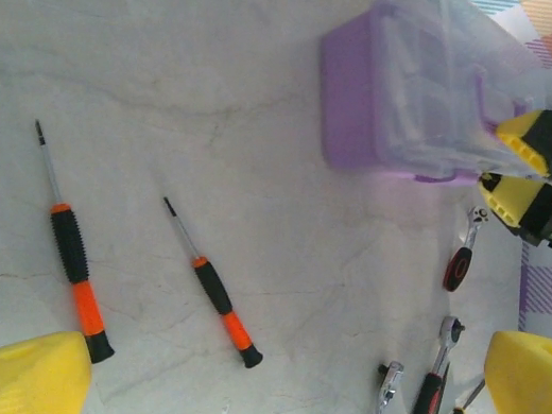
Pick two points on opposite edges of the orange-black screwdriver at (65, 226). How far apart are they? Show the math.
Actual size ≈ 14.2 cm
Endpoints: (36, 125), (103, 359)
Apparent size = √((103 - 36)² + (359 - 125)²) = 243 px
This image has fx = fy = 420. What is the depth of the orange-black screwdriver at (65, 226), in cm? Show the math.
Depth = focal length · actual size / apparent size = 420 · 14.2 / 243 = 24.5 cm
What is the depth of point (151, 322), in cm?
27.7
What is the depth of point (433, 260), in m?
0.533
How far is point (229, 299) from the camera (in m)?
0.309
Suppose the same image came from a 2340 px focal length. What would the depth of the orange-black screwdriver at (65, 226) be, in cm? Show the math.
Depth = focal length · actual size / apparent size = 2340 · 14.2 / 243 = 136.7 cm
